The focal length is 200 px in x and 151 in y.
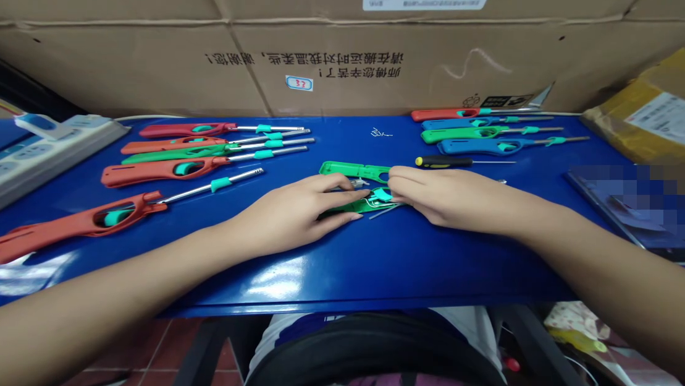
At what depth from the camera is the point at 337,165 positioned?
296 mm

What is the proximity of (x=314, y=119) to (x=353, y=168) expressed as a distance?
19.0 cm

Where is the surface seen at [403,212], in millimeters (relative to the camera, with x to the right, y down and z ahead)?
(75, 30, 240)

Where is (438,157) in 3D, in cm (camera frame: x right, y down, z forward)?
(14.1, -6.9, 28.0)

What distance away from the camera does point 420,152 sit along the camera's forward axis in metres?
0.32

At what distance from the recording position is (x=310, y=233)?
196mm

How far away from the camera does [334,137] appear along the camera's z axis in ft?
1.12

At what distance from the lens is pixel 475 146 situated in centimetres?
29.6

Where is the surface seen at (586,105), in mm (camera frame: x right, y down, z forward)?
(486, -230, 360)

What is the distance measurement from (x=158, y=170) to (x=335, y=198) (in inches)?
10.17

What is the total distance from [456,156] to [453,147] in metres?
0.03

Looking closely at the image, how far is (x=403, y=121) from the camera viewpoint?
0.37 m

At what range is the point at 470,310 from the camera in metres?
0.35

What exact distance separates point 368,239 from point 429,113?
12.83 inches

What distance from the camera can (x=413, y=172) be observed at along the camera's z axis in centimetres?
19.3

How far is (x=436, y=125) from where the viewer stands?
0.34 metres
